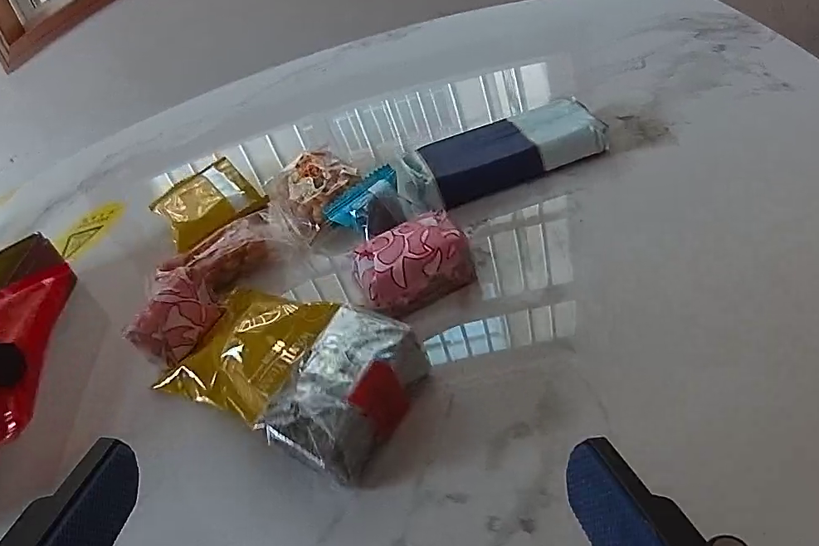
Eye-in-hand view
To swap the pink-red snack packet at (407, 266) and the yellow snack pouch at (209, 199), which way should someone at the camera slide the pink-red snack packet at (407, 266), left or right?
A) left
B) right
A
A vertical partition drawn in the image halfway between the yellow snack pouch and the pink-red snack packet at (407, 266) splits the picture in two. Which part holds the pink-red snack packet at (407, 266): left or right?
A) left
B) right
B
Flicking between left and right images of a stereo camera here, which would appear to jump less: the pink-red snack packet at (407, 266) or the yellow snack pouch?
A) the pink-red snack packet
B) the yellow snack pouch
B
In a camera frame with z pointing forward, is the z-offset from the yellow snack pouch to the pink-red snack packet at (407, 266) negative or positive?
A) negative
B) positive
A
